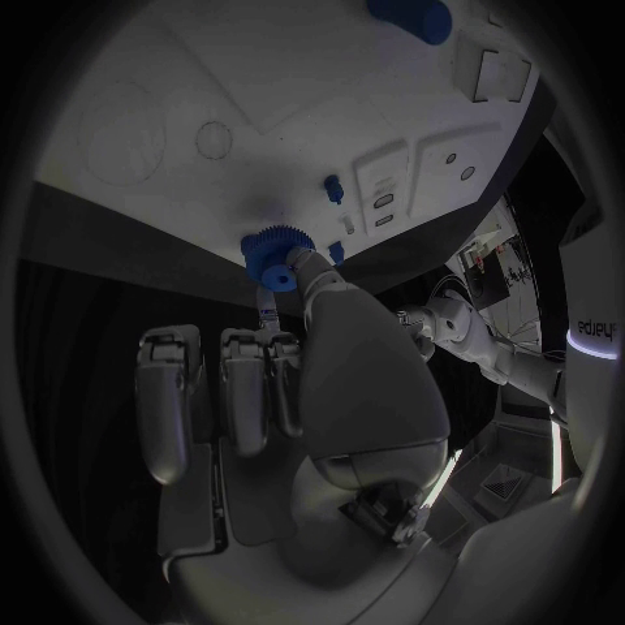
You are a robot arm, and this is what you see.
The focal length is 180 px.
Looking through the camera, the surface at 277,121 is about eight centimetres away.
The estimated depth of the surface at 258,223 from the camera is seventeen centimetres.
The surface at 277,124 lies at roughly eight centimetres from the camera.
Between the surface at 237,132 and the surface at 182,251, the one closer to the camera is the surface at 237,132.
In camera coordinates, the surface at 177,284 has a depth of twenty-one centimetres.
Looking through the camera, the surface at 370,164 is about twelve centimetres away.
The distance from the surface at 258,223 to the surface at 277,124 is nine centimetres.
